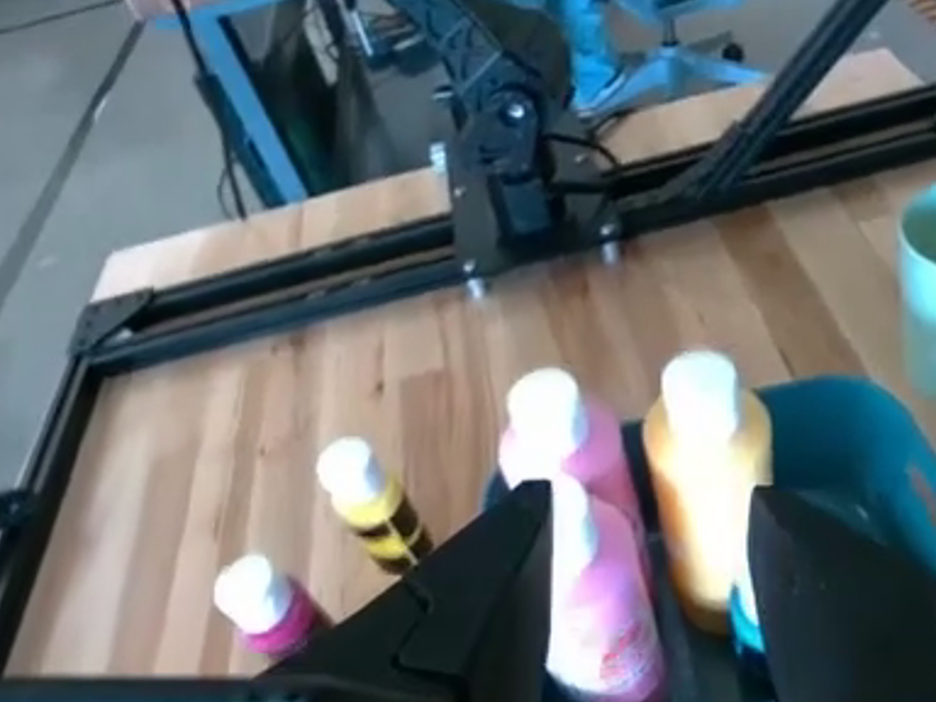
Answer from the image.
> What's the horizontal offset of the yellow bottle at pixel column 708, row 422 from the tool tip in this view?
right by 0.034 meters
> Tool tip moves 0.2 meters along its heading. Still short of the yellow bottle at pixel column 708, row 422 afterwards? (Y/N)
N
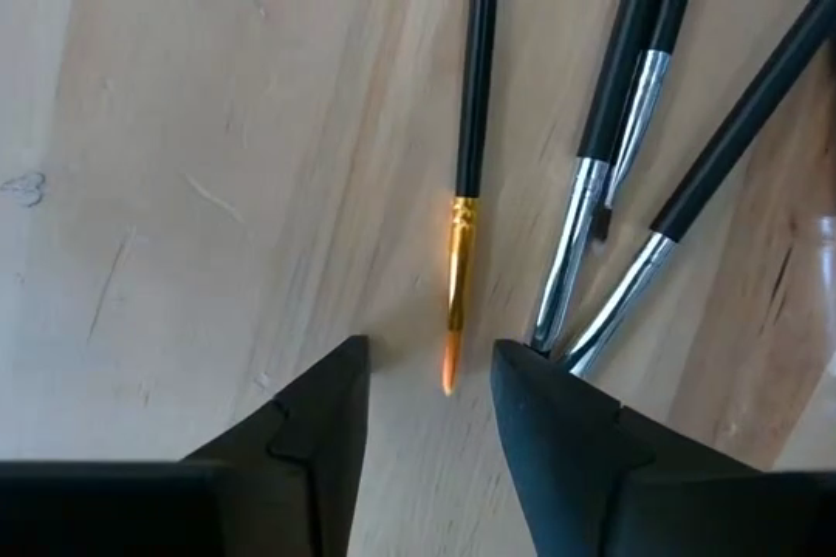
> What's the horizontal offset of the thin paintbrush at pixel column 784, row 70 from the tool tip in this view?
right by 0.066 meters
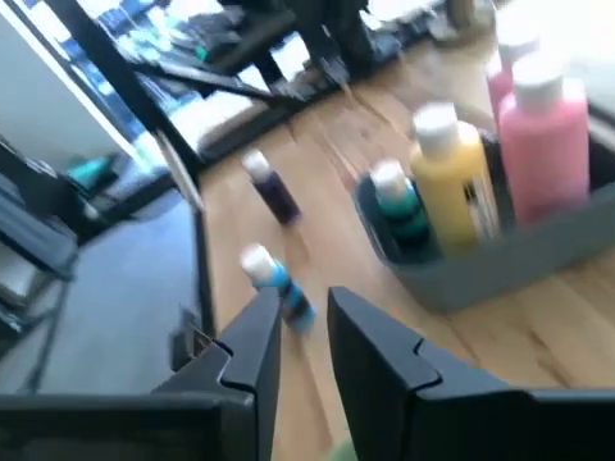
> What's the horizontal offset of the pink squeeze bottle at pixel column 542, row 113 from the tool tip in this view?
right by 0.161 meters
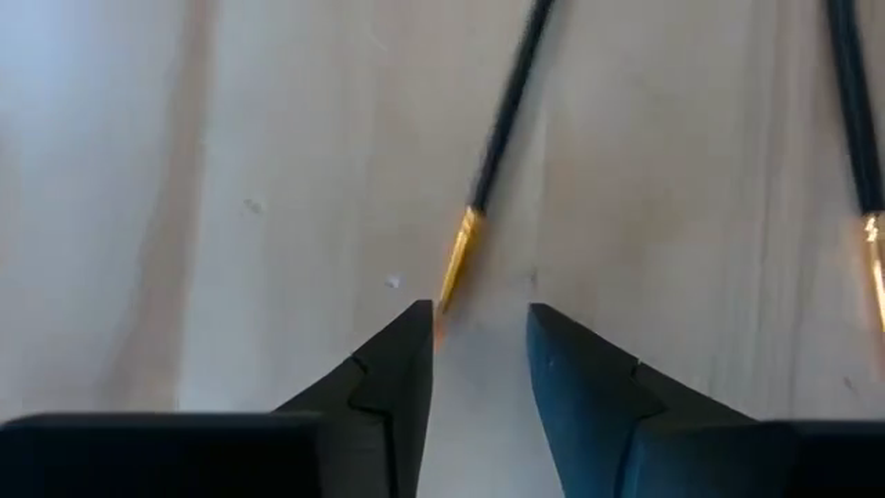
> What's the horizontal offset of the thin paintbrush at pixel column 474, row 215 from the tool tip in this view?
left by 0.003 meters
